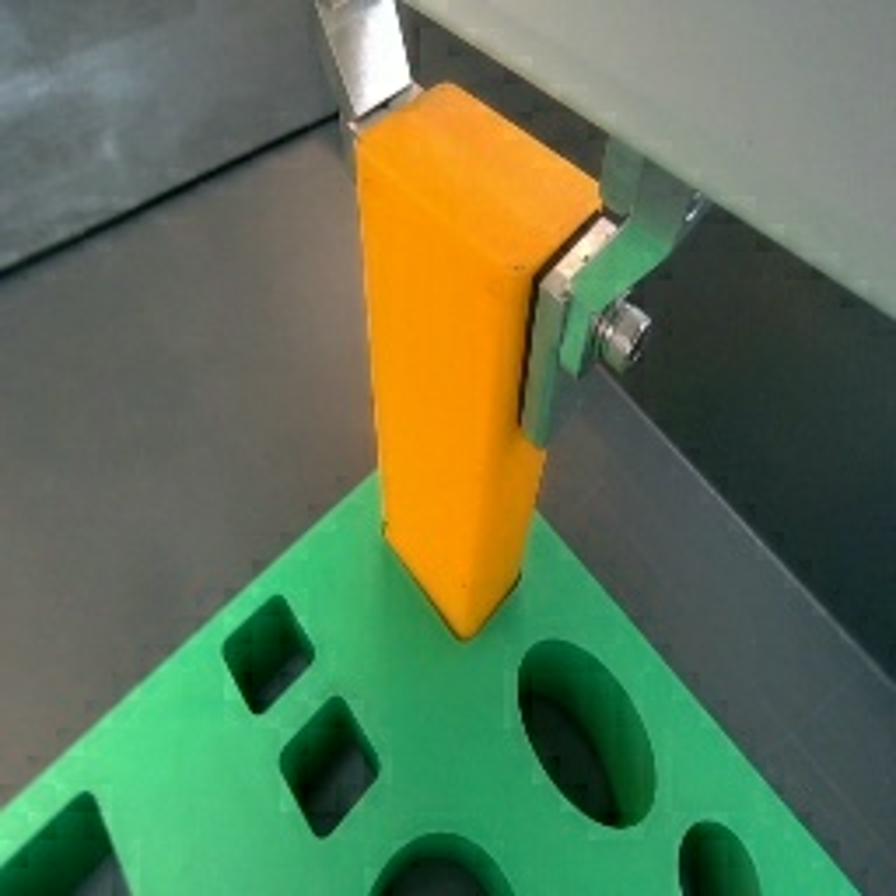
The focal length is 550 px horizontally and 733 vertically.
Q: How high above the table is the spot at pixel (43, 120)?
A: 4.2 centimetres.
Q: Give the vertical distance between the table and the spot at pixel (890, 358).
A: 8.7 centimetres.
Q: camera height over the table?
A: 25.1 centimetres.
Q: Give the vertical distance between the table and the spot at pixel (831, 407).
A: 6.2 centimetres.
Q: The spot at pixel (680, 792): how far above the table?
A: 5.0 centimetres.
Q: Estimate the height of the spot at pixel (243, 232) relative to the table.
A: 0.0 centimetres.
